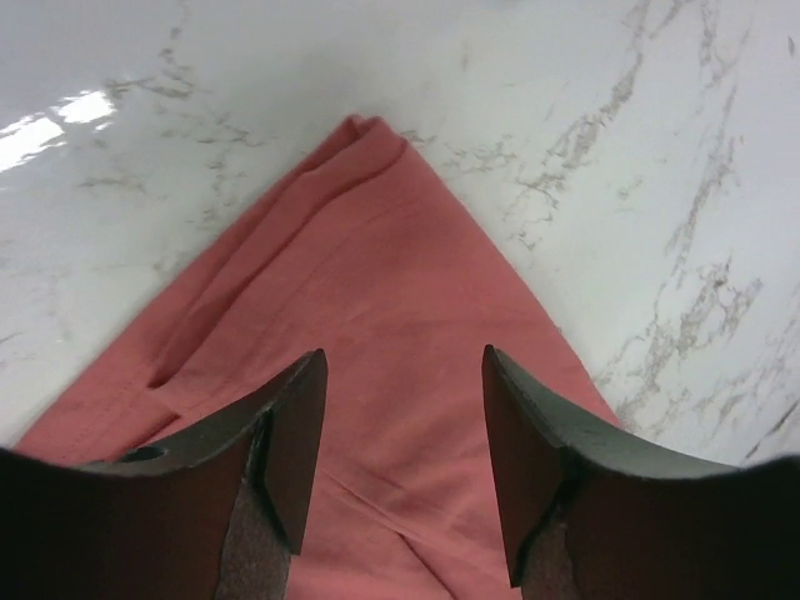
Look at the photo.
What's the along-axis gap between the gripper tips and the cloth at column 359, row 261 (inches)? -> around 2.1 in
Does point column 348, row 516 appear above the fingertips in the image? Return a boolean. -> false
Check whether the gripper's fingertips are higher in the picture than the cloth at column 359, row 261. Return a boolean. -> false
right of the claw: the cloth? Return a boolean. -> false
